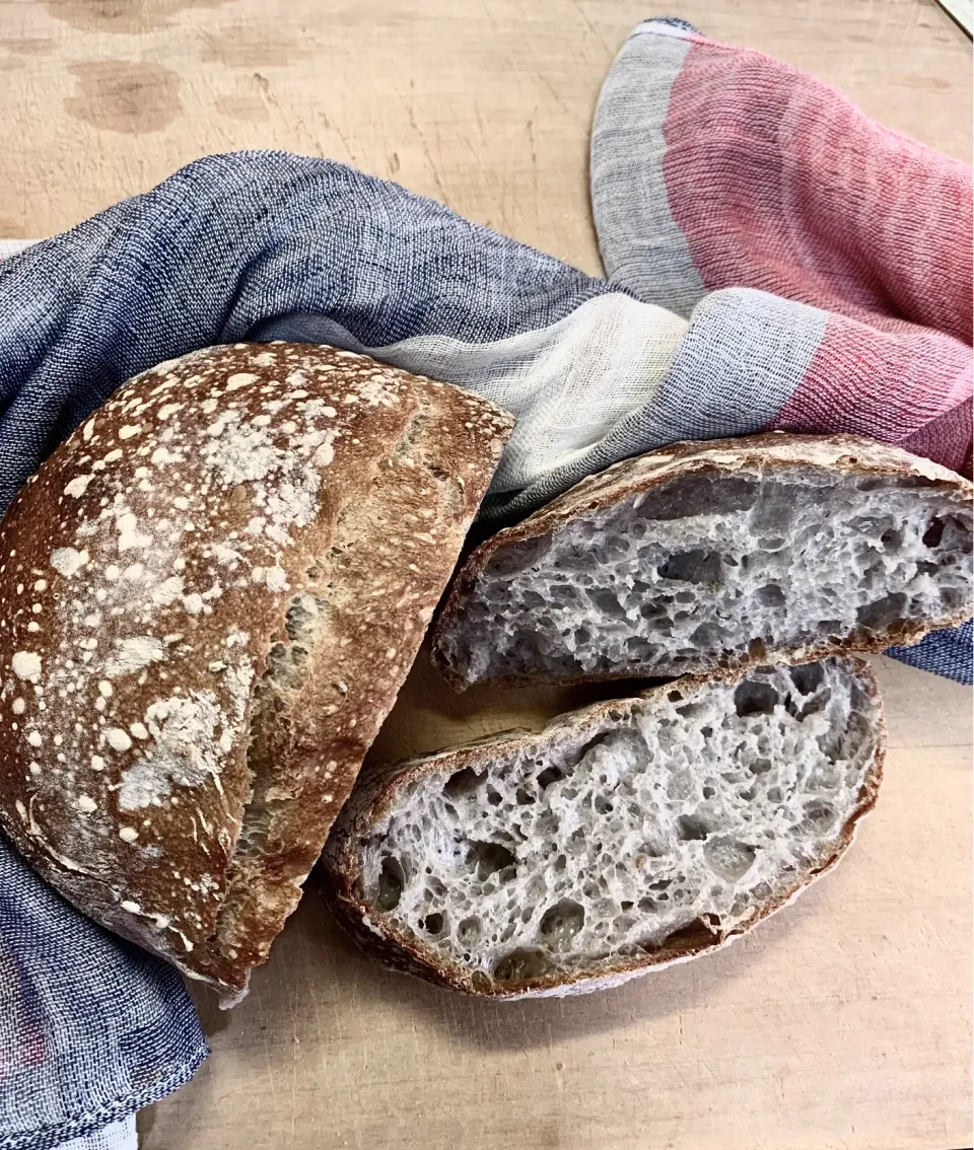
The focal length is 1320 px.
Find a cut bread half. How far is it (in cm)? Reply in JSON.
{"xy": [609, 830], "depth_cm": 43.1}
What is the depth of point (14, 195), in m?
0.477
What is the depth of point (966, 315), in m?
0.456
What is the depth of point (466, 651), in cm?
43.9
